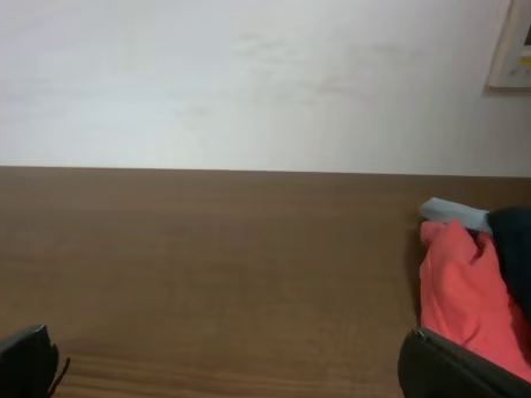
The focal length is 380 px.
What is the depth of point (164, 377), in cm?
28.7
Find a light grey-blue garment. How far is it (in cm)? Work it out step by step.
Pixel: (442, 210)
Edges: (421, 206), (486, 222)
Apparent span = sqrt((486 - 421)^2 + (222 - 206)^2) = 67 px
Actual span: about 7.4 cm
Distance from the camera = focal length * actual span / apparent span = 380 * 7.4 / 67 = 42.0 cm
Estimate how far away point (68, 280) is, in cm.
38.7
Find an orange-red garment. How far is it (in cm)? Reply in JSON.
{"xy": [473, 313], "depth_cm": 30.3}
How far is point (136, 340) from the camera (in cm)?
31.9
